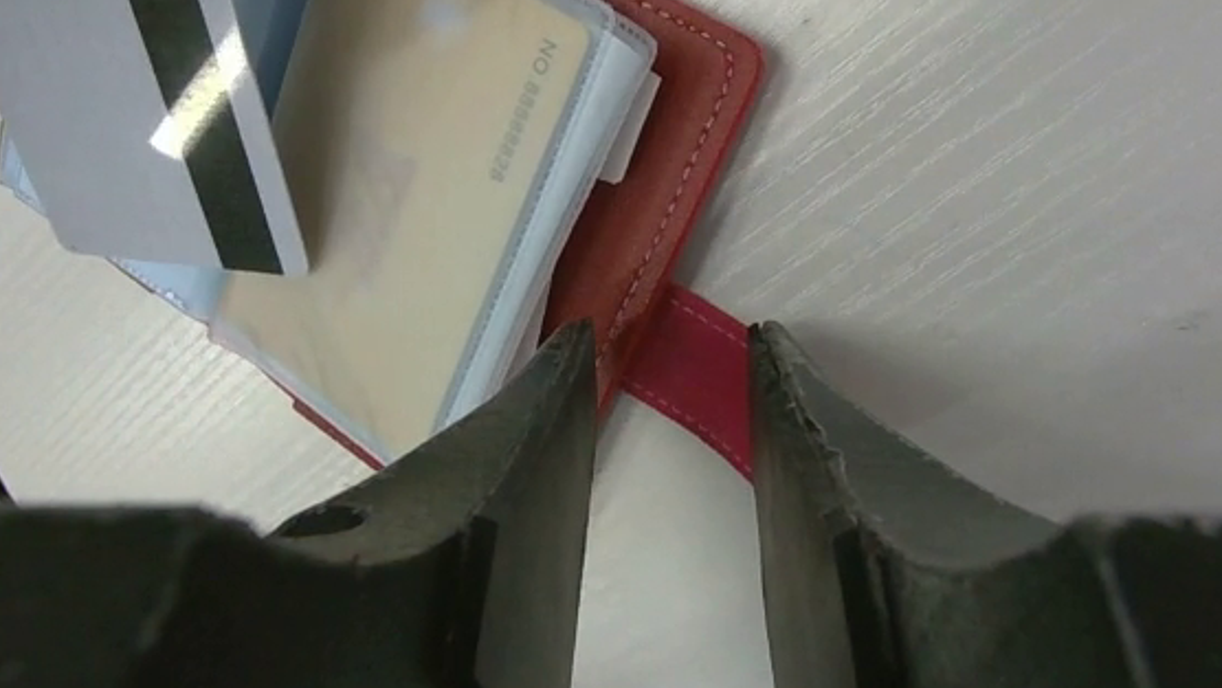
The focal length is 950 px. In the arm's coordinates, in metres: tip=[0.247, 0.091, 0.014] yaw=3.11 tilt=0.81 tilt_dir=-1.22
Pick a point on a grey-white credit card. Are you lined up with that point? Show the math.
Grey-white credit card: pixel (97, 20)
Spot straight below the gripper: (689, 325)
Offset right in the image ≈ -0.091 m
Offset up in the image ≈ 0.049 m
Image right, in the arm's axes = (cos(yaw), sin(yaw)) = (cos(3.11), sin(3.11)) = (-1.000, 0.032)
Image up, in the arm's axes = (-sin(yaw), cos(yaw)) = (-0.032, -1.000)
Move = offset right * image right + offset up * image up = -0.091 * (-1.000, 0.032) + 0.049 * (-0.032, -1.000) = (0.089, -0.052) m
New position = tip + move = (0.247, 0.091) + (0.089, -0.052) = (0.336, 0.039) m
Length of the move = sqrt(0.089^2 + (-0.052)^2) = 0.103 m
Lined up (within 0.02 m)? 0.103 >= 0.02, so no
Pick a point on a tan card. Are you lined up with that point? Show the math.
Tan card: pixel (440, 58)
Spot straight below the gripper: (689, 325)
Offset right in the image ≈ -0.041 m
Offset up in the image ≈ 0.044 m
Image right, in the arm's axes = (cos(yaw), sin(yaw)) = (cos(3.11), sin(3.11)) = (-1.000, 0.032)
Image up, in the arm's axes = (-sin(yaw), cos(yaw)) = (-0.032, -1.000)
Move = offset right * image right + offset up * image up = -0.041 * (-1.000, 0.032) + 0.044 * (-0.032, -1.000) = (0.040, -0.045) m
New position = tip + move = (0.247, 0.091) + (0.040, -0.045) = (0.287, 0.046) m
Length of the move = sqrt(0.040^2 + (-0.045)^2) = 0.060 m
Lined up (within 0.02 m)? 0.060 >= 0.02, so no
